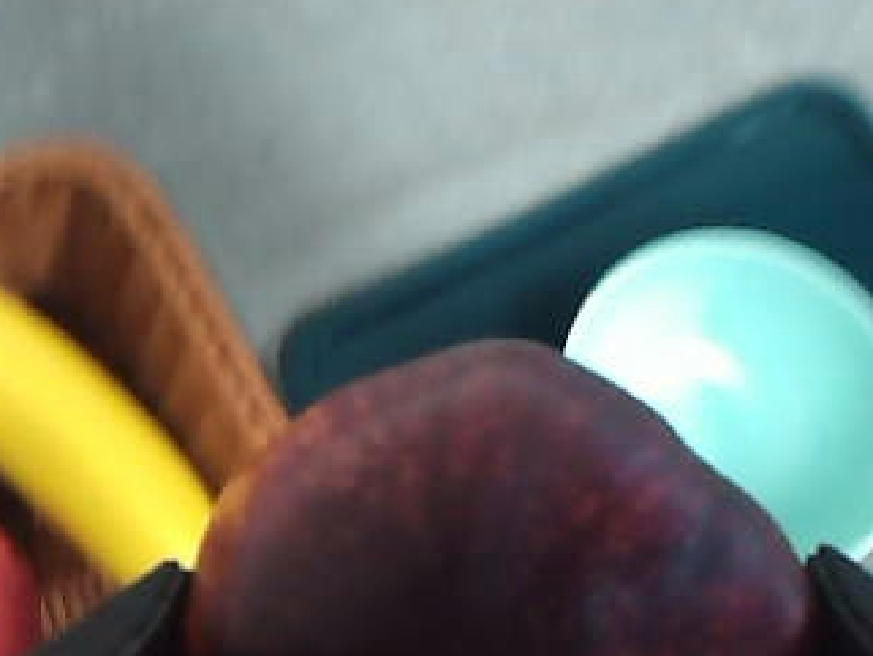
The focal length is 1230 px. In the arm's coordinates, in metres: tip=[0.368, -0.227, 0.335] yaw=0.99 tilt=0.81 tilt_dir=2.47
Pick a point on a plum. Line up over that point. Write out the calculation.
Plum: at (507, 646)
Where the gripper would land: (514, 589)
Gap right in the picture ≈ -0.003 m
Gap up in the picture ≈ -0.010 m
Picture right, in the arm's axes = (cos(yaw), sin(yaw)) = (cos(0.99), sin(0.99)) = (0.549, 0.836)
Picture up, in the arm's axes = (-sin(yaw), cos(yaw)) = (-0.836, 0.549)
Move = gap right × picture right + gap up × picture up = -0.003 × (0.549, 0.836) + (-0.010) × (-0.836, 0.549) = (0.007, -0.008) m
Goal = tip + move = (0.368, -0.227) + (0.007, -0.008) = (0.375, -0.235) m
Distance to move = √(0.007² + (-0.008)²) = 0.011 m
Lined up before moving (within 0.02 m)? 0.011 < 0.02, so yes
